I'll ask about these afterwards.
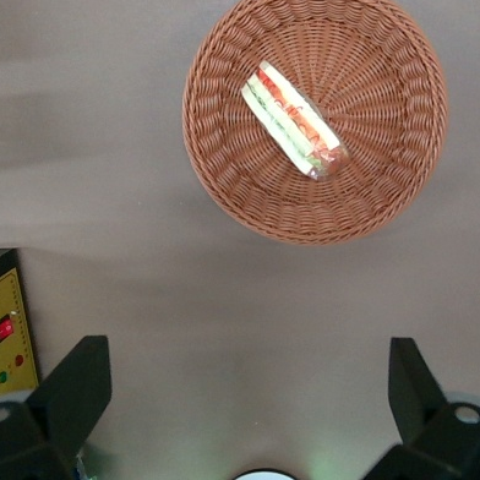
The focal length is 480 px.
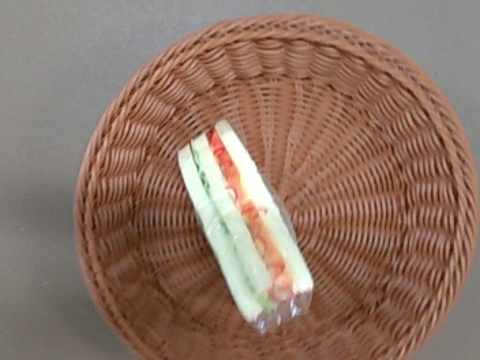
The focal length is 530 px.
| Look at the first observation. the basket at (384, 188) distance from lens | 22.5 inches |
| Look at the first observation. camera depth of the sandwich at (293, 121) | 19.1 inches |
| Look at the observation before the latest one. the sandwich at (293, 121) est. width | 2.0 inches |
